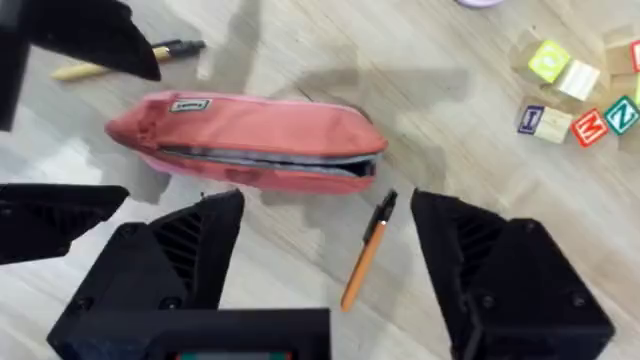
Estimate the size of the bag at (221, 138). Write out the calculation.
True span: about 21.6 cm
Edge pixels: (106, 128), (379, 154)
Span in the image = sqrt((379 - 106)^2 + (154 - 128)^2) = 274 px
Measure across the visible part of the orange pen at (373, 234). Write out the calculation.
True span: about 14.6 cm
Edge pixels: (344, 311), (391, 190)
Span in the image = sqrt((391 - 344)^2 + (311 - 190)^2) = 130 px
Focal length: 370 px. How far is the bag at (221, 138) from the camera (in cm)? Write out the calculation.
Depth = focal length * true span / span in the image = 370 * 21.6 / 274 = 29.2 cm
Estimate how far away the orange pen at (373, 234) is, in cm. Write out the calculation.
Depth = focal length * true span / span in the image = 370 * 14.6 / 130 = 41.6 cm
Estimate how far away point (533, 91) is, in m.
0.371
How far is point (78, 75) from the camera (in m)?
0.343
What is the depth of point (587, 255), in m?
0.413
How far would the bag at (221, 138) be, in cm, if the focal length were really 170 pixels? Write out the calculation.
Depth = focal length * true span / span in the image = 170 * 21.6 / 274 = 13.4 cm
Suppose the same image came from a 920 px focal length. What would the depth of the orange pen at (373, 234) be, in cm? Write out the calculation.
Depth = focal length * true span / span in the image = 920 * 14.6 / 130 = 103.3 cm
